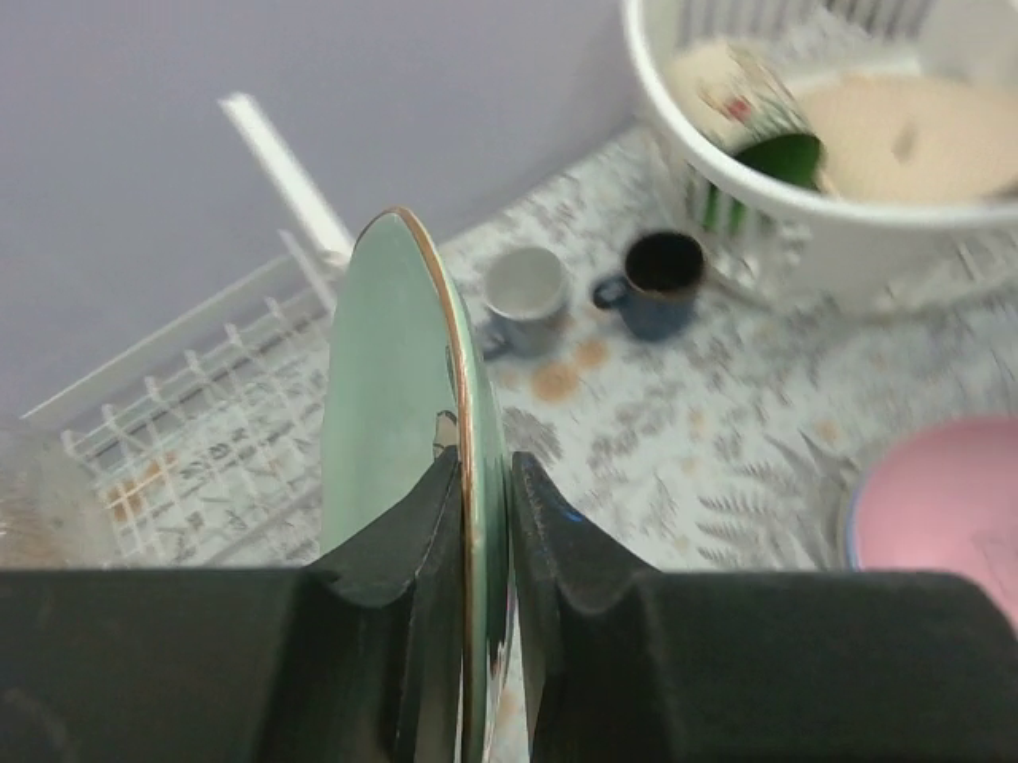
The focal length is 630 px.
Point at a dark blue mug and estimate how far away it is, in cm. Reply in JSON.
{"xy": [648, 298], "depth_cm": 46.3}
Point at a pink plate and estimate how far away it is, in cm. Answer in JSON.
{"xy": [934, 507], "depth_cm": 41.3}
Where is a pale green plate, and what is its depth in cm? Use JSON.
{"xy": [411, 393], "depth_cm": 22.8}
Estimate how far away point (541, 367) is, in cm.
53.6
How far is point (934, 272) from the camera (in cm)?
49.2
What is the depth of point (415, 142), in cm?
53.4
